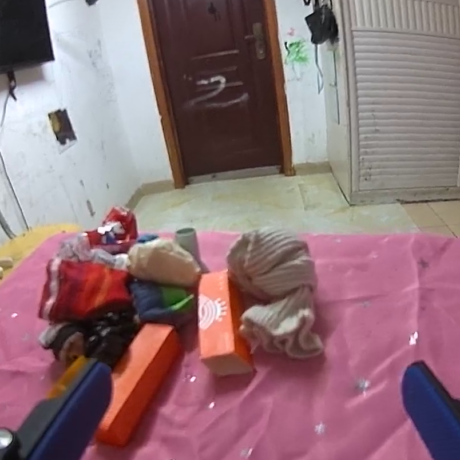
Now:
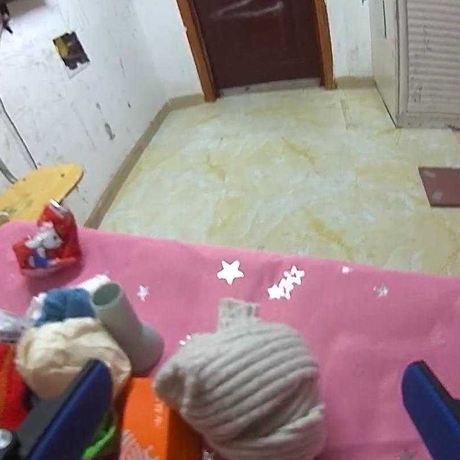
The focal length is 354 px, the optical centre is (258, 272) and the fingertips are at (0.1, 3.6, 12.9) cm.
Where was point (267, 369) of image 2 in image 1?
[282, 239]
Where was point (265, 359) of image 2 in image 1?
[281, 236]
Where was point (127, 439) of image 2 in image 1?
[202, 299]
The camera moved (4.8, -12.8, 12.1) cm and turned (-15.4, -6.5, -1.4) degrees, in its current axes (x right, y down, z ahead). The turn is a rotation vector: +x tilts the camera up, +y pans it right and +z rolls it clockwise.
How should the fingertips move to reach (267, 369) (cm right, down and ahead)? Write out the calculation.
In image 1: (282, 239)
Lens distortion: small
Corrected for the turn = (282, 239) rotated by (15.4, 6.5, 1.4) degrees = (328, 138)
Shift in y = 138 − 369 = -231 px
Pixels from centre = 138 − 272 = -134 px
Depth = (focal length × move down − pixels from centre × move ahead) / shift = (354 × (-12.8) − (-134) × 12.1) / (-231) = (-4531.2 − (-1621.4)) / (-231) = -2909.8 / (-231) = 12.6 cm
Right of the camera = (x − centre x) × depth / focal length = (267 − 258) × 12.6 / 354 = 0.3 cm
Down from the camera = (y − centre y) × depth / focal length = (369 − 272) × 12.6 / 354 = 3.5 cm
Offset = (right, down, depth) − fingertips = (0.3, 3.5, 12.6) − (0.1, 3.6, 12.9) = (0.2, -0.1, -0.3) cm
Would closing now pinch that exact spot? yes
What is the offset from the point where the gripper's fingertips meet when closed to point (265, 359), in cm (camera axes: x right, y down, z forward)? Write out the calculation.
In image 1: (281, 236)
Lens distortion: small
Corrected for the turn = (281, 236) rotated by (15.4, 6.5, 1.4) degrees = (327, 134)
Shift in y = 134 − 359 = -225 px
Pixels from centre = 134 − 272 = -138 px
Depth = (focal length × move down − pixels from centre × move ahead) / shift = (354 × (-12.8) − (-138) × 12.1) / (-225) = (-4531.2 − (-1669.8)) / (-225) = -2861.4 / (-225) = 12.7 cm
Right of the camera = (x − centre x) × depth / focal length = (265 − 258) × 12.7 / 354 = 0.3 cm
Down from the camera = (y − centre y) × depth / focal length = (359 − 272) × 12.7 / 354 = 3.1 cm
Offset = (right, down, depth) − fingertips = (0.3, 3.1, 12.7) − (0.1, 3.6, 12.9) = (0.2, -0.5, -0.2) cm
Would closing now pinch that exact spot? yes
